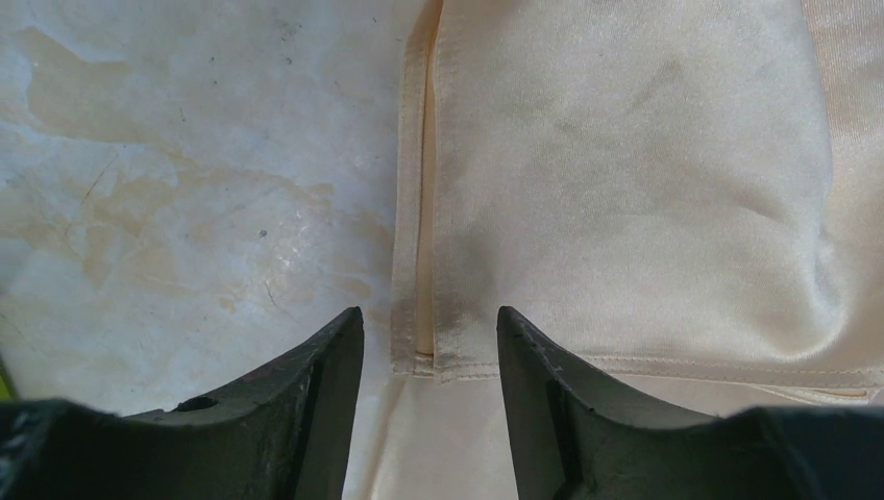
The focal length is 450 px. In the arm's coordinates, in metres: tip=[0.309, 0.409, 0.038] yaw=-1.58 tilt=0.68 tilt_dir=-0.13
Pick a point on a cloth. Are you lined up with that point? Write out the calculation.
Cloth: at (642, 138)
Where the gripper would land if lowered straight down: (426, 300)
Offset right in the image ≈ 0.076 m
Offset up in the image ≈ 0.059 m
Image right, in the arm's axes = (cos(yaw), sin(yaw)) = (cos(-1.58), sin(-1.58)) = (-0.009, -1.000)
Image up, in the arm's axes = (-sin(yaw), cos(yaw)) = (1.000, -0.009)
Move = offset right · image right + offset up · image up = 0.076 · (-0.009, -1.000) + 0.059 · (1.000, -0.009) = (0.058, -0.077) m
Goal = tip + move = (0.309, 0.409) + (0.058, -0.077) = (0.367, 0.332) m
Length of the move = √(0.058² + (-0.077)²) = 0.096 m
Lined up (within 0.02 m)? 0.096 ≥ 0.02, so no
